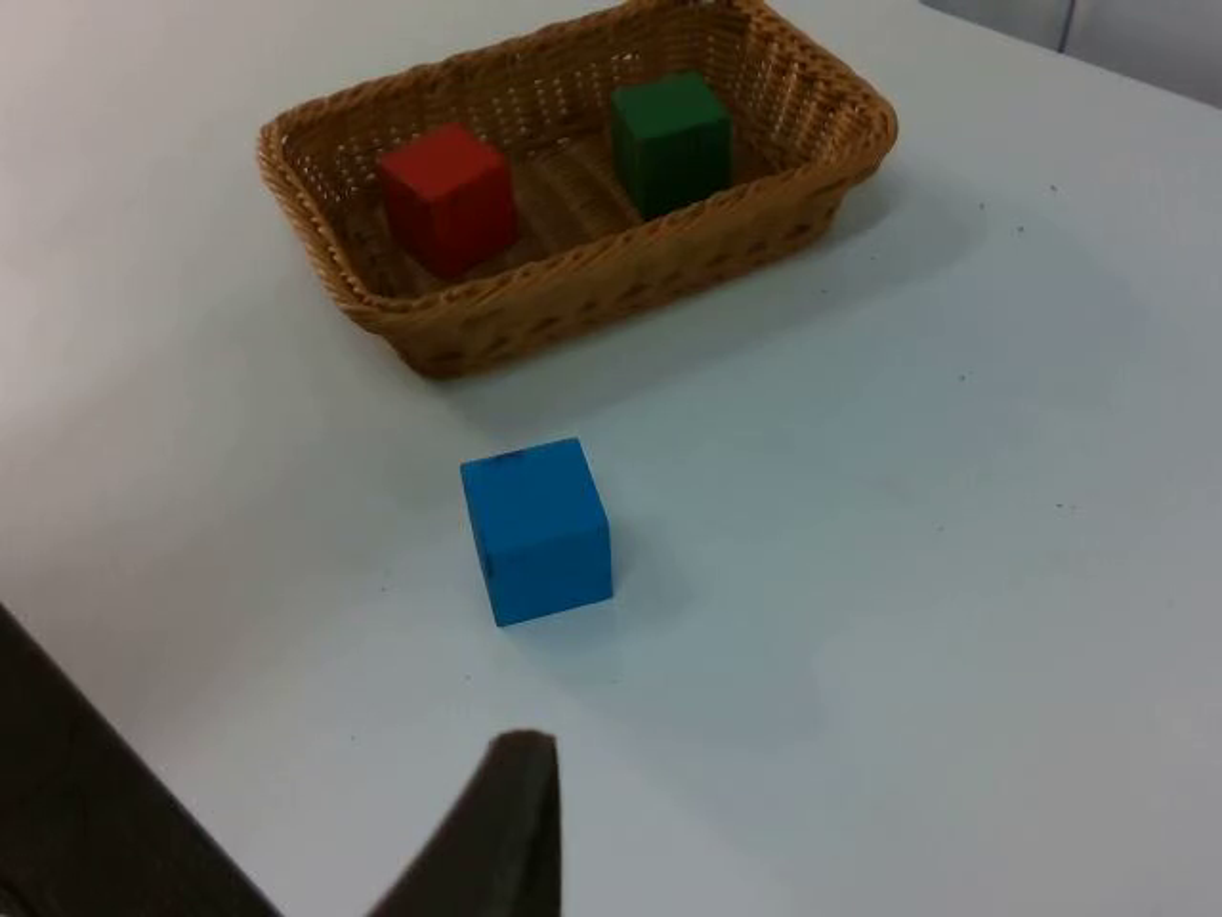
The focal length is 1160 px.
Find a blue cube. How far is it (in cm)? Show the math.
Pixel: (537, 530)
Endpoints: (521, 452), (560, 609)
Size in the image = sqrt((560 - 521)^2 + (609 - 452)^2) = 162 px
True size: about 6.6 cm
Depth = focal length * true size / size in the image = 1160 * 6.6 / 162 = 47.3 cm
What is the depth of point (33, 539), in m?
0.515
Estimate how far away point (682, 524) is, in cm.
50.4
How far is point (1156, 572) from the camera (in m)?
0.477
